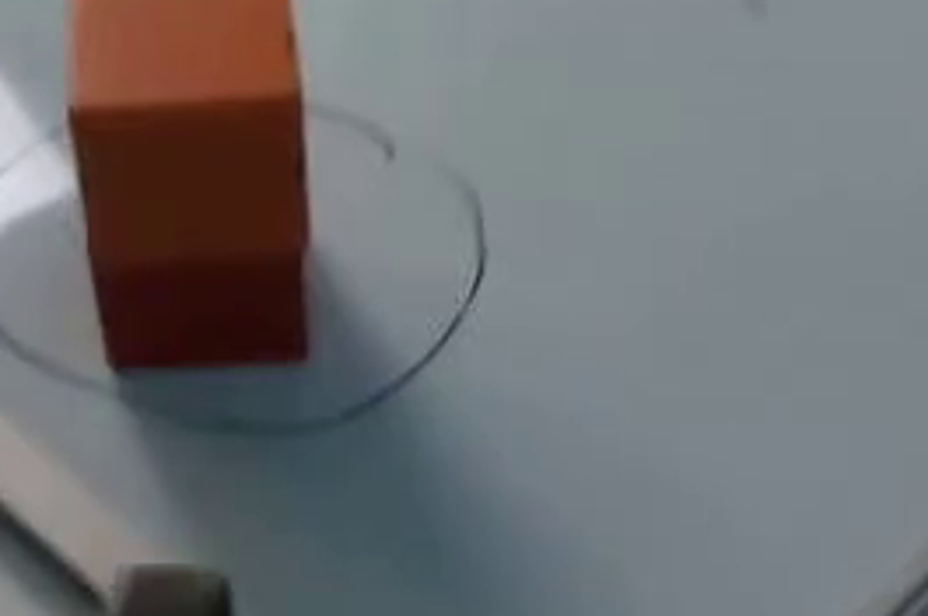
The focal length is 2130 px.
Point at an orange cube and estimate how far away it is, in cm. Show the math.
Position in the image: (187, 120)
Opposite edges: (77, 168), (304, 156)
Apparent size = √((304 - 77)² + (168 - 156)²) = 227 px
Physical size ≈ 4.9 cm
Depth = focal length · physical size / apparent size = 2130 · 4.9 / 227 = 46.0 cm
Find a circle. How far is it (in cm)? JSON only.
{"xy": [397, 260], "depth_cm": 54.4}
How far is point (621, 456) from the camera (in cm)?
49.4
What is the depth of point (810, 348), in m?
0.516
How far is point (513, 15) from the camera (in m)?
0.616
